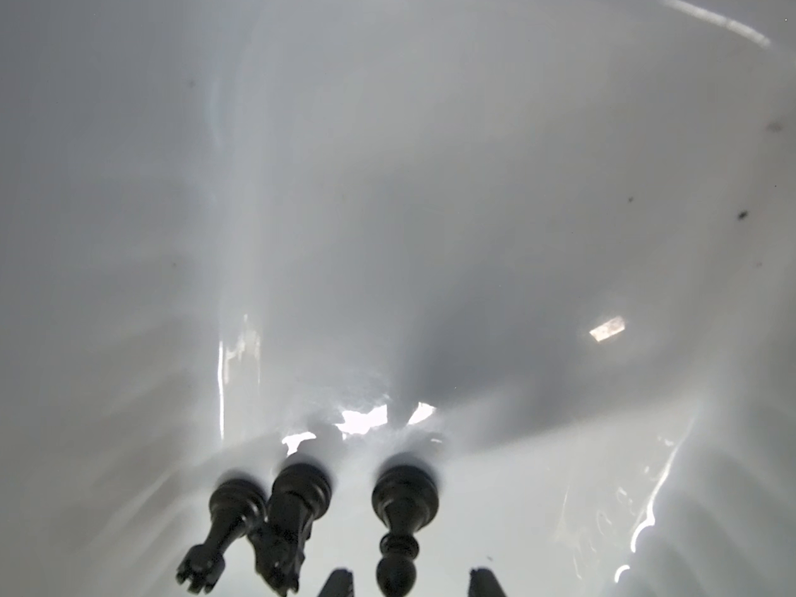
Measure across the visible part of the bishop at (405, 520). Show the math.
Actual size ≈ 3.3 cm
Endpoints: (405, 465), (405, 594)
Apparent size = 594 - 465 = 129 px
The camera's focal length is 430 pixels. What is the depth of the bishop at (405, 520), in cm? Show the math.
Distance = focal length × actual size / apparent size = 430 × 3.3 / 129 = 11.0 cm
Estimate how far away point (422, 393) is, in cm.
12.0
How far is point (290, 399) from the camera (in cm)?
12.5
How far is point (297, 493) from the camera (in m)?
0.124
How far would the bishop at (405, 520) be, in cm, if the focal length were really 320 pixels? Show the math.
Distance = focal length × actual size / apparent size = 320 × 3.3 / 129 = 8.2 cm
